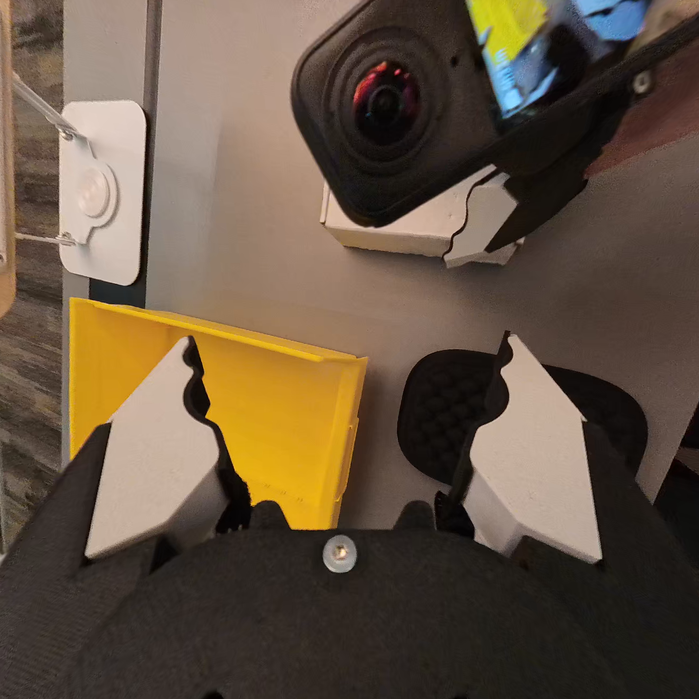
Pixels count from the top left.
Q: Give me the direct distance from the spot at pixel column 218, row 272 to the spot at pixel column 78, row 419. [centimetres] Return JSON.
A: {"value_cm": 21.8}
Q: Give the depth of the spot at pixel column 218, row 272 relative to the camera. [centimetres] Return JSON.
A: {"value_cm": 35.4}
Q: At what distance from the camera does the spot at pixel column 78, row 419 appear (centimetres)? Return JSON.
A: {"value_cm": 31.5}
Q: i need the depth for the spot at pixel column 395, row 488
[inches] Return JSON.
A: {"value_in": 12.1}
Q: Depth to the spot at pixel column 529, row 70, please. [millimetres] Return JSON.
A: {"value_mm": 62}
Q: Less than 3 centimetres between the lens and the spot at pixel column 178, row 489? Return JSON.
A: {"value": false}
